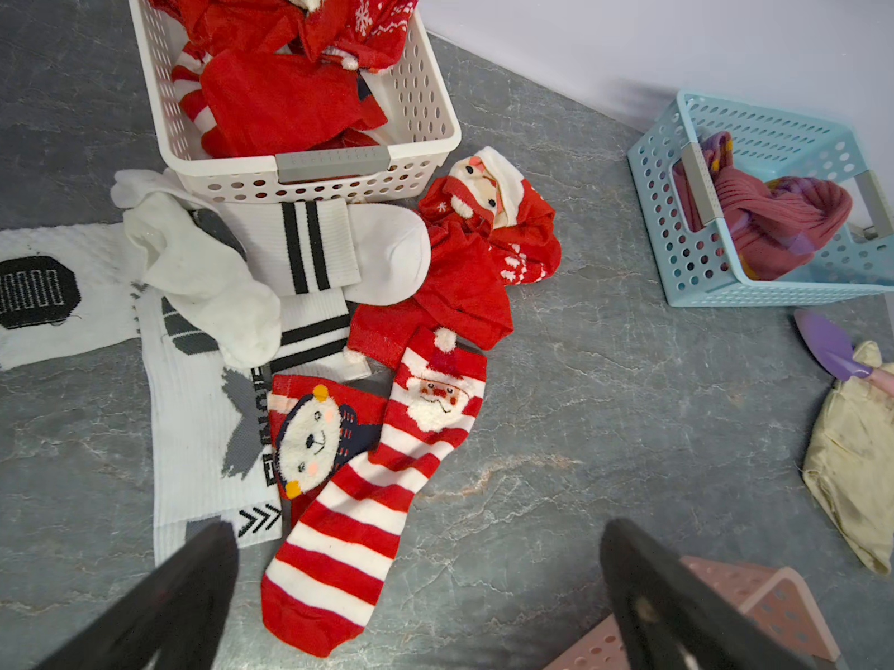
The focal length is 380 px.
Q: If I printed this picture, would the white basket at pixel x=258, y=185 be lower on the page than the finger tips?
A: no
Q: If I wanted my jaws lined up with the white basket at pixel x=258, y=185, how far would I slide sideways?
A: 110mm to the left
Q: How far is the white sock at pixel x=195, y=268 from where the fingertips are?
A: 234mm
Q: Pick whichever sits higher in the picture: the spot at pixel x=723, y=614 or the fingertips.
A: the fingertips
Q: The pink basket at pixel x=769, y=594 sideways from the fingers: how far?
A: 268mm to the right
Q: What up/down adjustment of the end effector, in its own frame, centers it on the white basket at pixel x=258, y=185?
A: 53mm up
